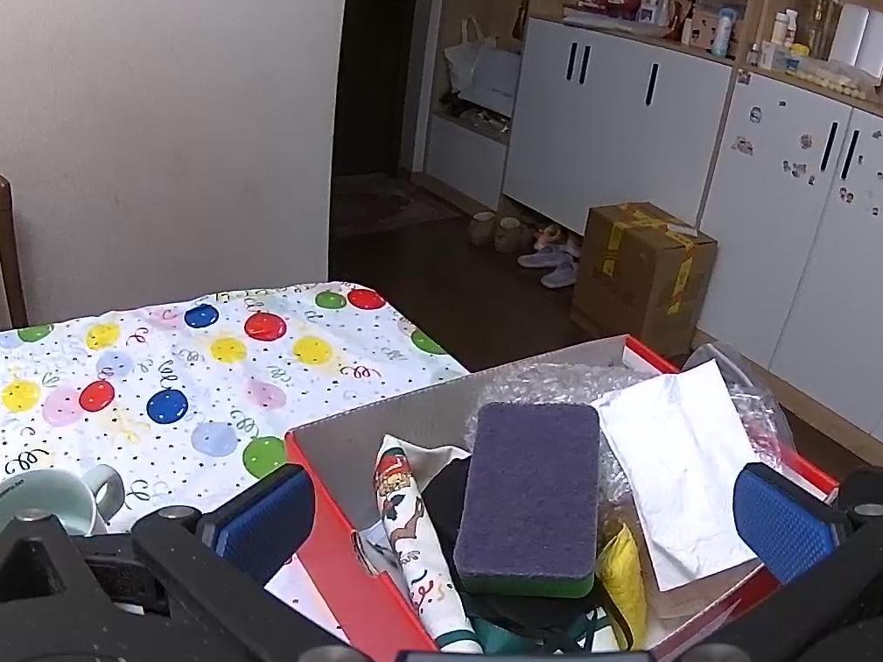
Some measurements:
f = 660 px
| the purple-topped green sponge @ column 529, row 530–the red-edged cardboard box @ column 373, row 612 distance | 8.7 cm |
| object width the purple-topped green sponge @ column 529, row 530 | 6.5 cm |
